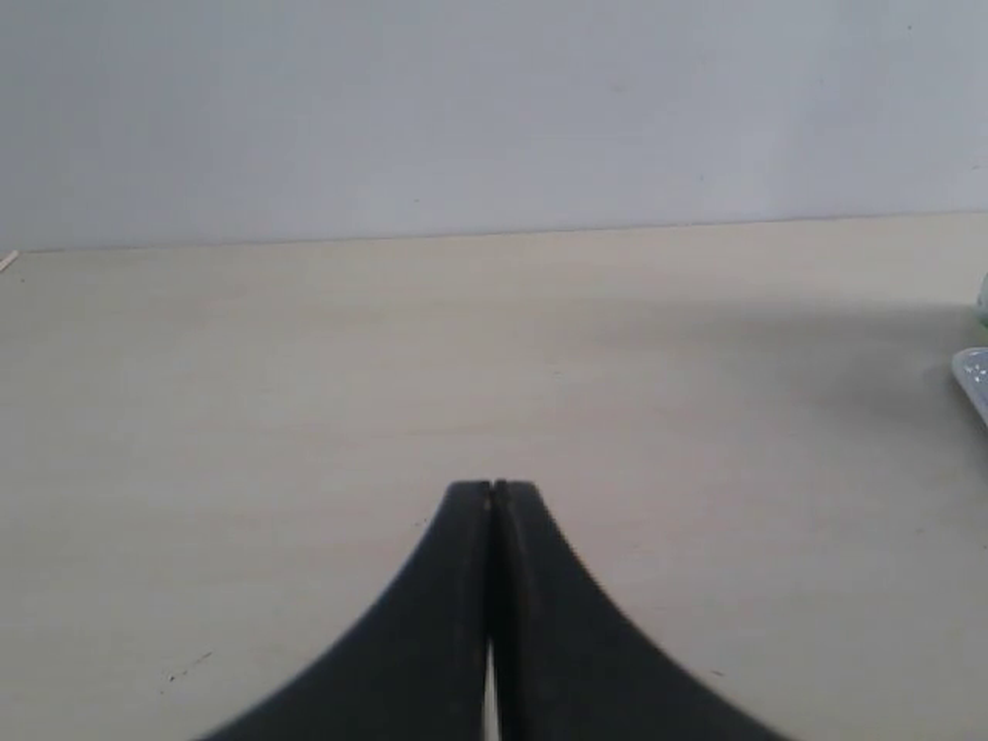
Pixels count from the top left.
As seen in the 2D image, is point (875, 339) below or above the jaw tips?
Above.
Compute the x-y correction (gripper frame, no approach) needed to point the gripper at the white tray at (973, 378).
28.5 centimeters to the right; 11.2 centimeters down.
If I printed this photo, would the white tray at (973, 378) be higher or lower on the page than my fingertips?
Higher.
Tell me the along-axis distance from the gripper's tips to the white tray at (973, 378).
31.8 centimeters.
